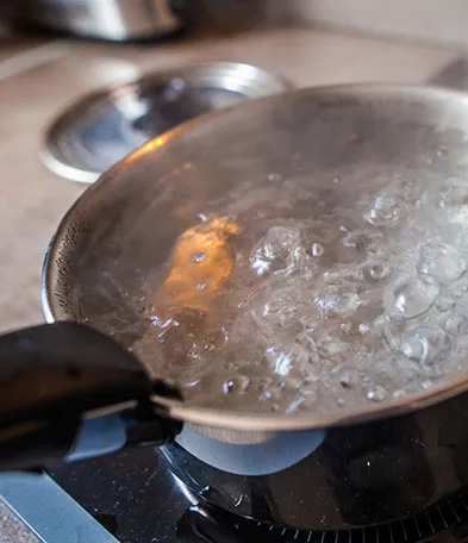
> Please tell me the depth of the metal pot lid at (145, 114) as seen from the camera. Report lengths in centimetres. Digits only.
66.9
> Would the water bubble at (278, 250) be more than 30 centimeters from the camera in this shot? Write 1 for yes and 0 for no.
1
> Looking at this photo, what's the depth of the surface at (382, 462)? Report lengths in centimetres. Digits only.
34.9
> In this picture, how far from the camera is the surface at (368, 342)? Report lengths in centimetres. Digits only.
38.7
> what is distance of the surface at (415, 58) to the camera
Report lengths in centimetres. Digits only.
65.8
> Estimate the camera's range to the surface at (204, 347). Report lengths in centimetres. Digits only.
40.0
